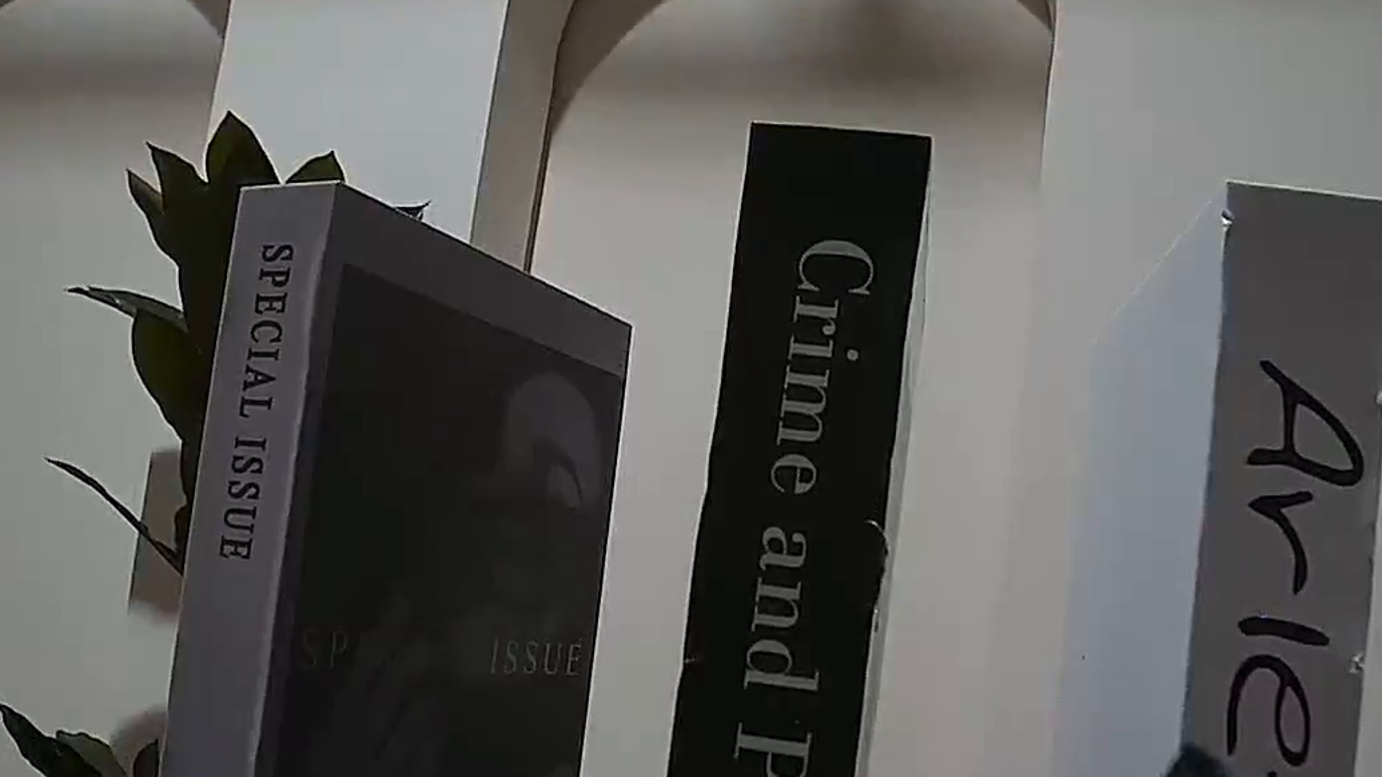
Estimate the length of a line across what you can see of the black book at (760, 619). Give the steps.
Actual span: about 4.0 cm
Opposite edges: (688, 610), (873, 633)
Span in the image = sqrt((873 - 688)^2 + (633 - 610)^2) = 186 px
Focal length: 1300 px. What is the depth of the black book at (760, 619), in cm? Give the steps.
Distance = focal length * actual span / span in the image = 1300 * 4.0 / 186 = 28.0 cm
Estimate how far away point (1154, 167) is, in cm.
164.3
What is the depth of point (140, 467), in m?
2.154
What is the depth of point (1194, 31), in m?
1.649
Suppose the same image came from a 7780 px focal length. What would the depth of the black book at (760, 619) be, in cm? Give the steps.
Distance = focal length * actual span / span in the image = 7780 * 4.0 / 186 = 167.3 cm
